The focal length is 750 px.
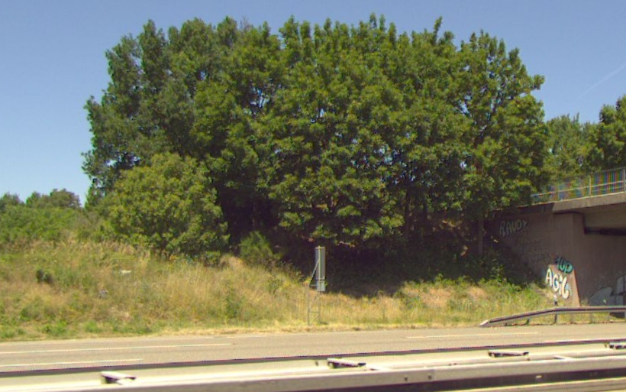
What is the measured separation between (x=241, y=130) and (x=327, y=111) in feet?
15.8

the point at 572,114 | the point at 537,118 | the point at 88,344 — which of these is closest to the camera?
the point at 88,344

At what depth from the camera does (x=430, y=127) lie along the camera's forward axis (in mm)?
39728

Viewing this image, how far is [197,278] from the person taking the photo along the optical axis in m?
30.5

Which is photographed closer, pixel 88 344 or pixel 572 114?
pixel 88 344

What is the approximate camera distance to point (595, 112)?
5850 centimetres

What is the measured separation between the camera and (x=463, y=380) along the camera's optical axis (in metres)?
5.79

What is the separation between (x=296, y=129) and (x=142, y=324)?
13.7 m

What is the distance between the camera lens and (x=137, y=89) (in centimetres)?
4477

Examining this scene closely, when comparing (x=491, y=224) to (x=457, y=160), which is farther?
(x=491, y=224)

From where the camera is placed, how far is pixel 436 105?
40472 mm

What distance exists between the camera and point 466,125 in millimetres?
41628

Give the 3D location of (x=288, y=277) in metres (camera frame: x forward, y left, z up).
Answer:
(37.25, 1.20, -3.90)

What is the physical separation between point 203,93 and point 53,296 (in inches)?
685

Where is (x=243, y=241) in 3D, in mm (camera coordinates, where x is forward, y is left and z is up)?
(39327, 3603, -2304)

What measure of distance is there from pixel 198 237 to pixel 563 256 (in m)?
20.9

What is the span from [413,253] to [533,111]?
428 inches

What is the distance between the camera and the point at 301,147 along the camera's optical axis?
36.7 metres

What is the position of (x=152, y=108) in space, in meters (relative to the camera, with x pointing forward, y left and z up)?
(44.14, 9.18, 4.78)

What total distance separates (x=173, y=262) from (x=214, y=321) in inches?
200

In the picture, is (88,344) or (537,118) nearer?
(88,344)

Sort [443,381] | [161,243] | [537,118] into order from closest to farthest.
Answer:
[443,381], [161,243], [537,118]

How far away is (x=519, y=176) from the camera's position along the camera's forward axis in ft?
134
